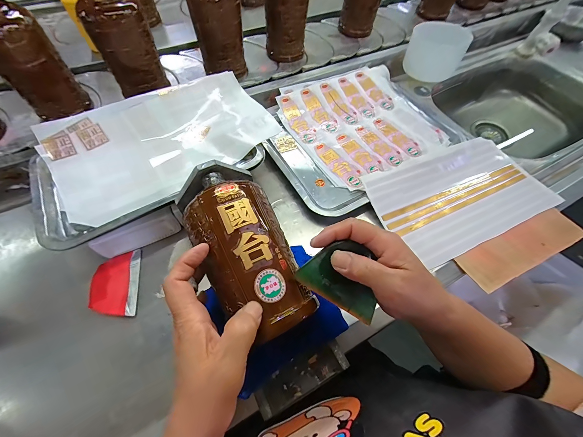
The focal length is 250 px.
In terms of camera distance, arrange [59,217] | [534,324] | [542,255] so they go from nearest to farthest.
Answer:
[59,217] → [542,255] → [534,324]

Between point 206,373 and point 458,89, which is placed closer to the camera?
point 206,373

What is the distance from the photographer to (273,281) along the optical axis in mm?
221

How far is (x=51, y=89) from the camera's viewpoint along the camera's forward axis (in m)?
0.412

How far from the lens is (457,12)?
769 mm

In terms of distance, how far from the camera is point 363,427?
203 millimetres

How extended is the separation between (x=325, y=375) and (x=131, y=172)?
38.3 centimetres

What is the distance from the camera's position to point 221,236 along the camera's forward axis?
226 millimetres

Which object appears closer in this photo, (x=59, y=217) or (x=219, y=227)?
(x=219, y=227)

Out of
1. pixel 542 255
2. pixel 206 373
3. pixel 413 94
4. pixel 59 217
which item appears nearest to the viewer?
pixel 206 373

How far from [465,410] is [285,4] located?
0.644 metres

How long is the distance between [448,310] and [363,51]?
632 millimetres

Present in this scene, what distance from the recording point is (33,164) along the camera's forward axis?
354 millimetres

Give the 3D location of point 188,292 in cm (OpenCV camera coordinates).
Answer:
(-8.4, 6.1, 20.3)

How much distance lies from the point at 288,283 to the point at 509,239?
14.73 inches

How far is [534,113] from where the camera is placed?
2.308 ft

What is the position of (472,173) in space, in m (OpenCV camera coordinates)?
(0.355, -0.087, 0.486)

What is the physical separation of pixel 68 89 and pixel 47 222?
265 millimetres

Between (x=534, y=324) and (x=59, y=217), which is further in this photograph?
(x=534, y=324)

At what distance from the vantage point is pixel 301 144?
476mm

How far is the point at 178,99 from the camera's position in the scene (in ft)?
1.420

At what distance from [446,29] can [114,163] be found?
26.65 inches

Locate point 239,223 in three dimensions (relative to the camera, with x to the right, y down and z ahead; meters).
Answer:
(-0.048, 0.004, 0.229)
